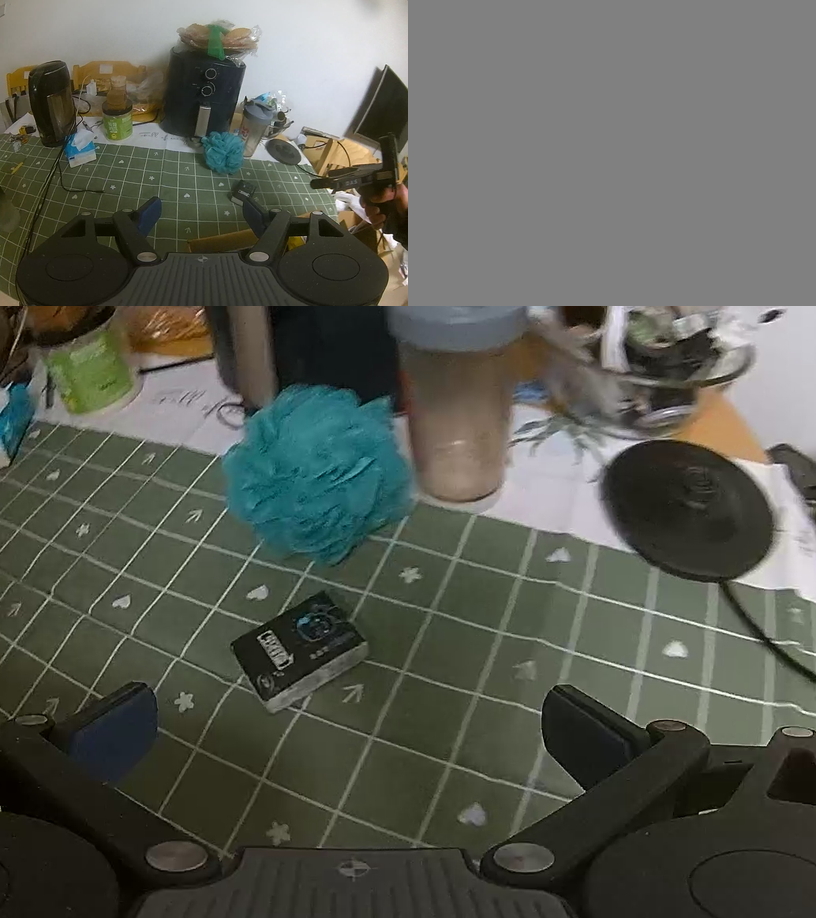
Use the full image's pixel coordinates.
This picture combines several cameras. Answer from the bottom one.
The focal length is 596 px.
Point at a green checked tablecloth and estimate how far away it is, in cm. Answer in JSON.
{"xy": [83, 551], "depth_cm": 47.1}
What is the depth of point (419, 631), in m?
0.382
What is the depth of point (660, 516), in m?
0.404
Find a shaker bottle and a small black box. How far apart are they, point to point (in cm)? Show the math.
Shaker bottle: pixel (459, 378), depth ≈ 35.4 cm
Small black box: pixel (300, 650), depth ≈ 35.2 cm
Difference across the image ≈ 19.3 cm
Depth difference = 35.4 - 35.2 = 0.2 cm
Distance = sqrt(difference across the image^2 + depth difference^2) = sqrt(19.3^2 + 0.2^2) = 19.3 cm
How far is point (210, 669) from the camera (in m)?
0.380
